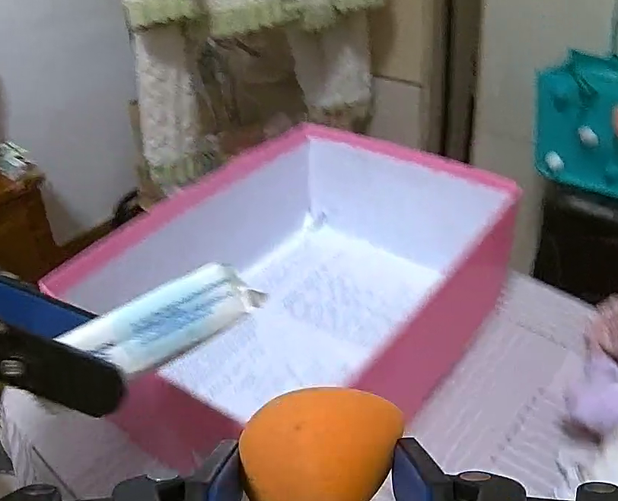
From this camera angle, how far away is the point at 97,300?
0.36m

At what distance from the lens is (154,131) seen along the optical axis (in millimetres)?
1055

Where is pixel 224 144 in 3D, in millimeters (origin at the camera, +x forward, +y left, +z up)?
(1318, 197, 252)

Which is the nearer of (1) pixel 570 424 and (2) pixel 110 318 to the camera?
(2) pixel 110 318

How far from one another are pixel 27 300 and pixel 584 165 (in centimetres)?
86.9

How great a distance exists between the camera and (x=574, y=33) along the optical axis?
2.971 feet

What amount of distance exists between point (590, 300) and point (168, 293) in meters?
0.90

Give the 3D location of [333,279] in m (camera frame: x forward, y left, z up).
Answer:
(0.481, -0.021, -0.024)

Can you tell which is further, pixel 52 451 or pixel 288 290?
pixel 288 290

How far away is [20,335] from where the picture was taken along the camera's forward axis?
13.7cm

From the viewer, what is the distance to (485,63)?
104.1 centimetres

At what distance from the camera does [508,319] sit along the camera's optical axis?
434 millimetres

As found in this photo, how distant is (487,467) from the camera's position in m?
0.32

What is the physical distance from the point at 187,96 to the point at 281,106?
0.46 m

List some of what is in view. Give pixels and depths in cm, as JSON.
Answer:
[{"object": "orange egg-shaped sponge", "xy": [320, 456], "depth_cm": 13.7}, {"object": "wipes pack", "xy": [172, 324], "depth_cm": 18.0}]

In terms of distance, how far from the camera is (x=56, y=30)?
132.3cm

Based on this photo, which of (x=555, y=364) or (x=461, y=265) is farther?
(x=555, y=364)

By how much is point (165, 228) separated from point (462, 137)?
1116 mm
